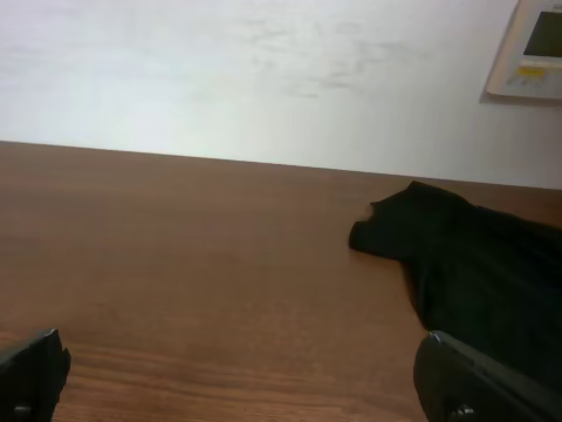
From where the picture was taken, the white wall-mounted control panel near 561,47 is about 546mm away.
Between the point at 488,33 and the point at 487,284, the one that lies farther from the camera is the point at 488,33.
The point at 121,181 appears at a camera distance of 506mm.
From where the picture was taken, the point at 102,83 is about 542mm away.
The point at 481,45 has a depth from the camera of 546mm.
Comparing the point at 22,367 with the point at 151,272, the nearer to the camera is the point at 22,367.
